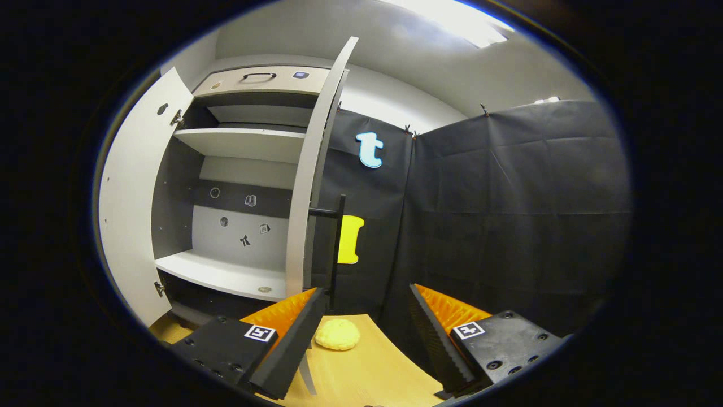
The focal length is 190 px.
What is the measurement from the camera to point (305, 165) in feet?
0.49

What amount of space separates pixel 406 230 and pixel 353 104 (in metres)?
1.15

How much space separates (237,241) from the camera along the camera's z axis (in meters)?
0.55

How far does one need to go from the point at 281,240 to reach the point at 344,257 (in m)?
0.49

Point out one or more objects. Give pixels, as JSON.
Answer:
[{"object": "dark bar handle", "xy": [336, 242]}]

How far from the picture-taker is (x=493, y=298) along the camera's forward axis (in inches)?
21.50

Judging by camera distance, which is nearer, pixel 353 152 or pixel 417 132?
pixel 353 152

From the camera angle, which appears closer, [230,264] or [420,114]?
[230,264]

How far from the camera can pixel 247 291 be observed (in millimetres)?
342

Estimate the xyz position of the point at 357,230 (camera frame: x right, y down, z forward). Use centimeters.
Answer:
(-2.6, 14.8, 103.9)

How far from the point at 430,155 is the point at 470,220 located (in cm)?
54.4

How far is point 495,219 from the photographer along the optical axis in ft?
2.14

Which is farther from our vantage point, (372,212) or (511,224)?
(372,212)

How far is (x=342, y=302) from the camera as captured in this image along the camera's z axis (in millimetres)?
1006

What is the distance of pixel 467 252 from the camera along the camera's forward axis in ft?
2.40

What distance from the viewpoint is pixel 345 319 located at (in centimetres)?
77.4

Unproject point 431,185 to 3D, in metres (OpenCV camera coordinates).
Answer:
(0.410, -0.150, 1.010)

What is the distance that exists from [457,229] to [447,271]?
0.813 ft
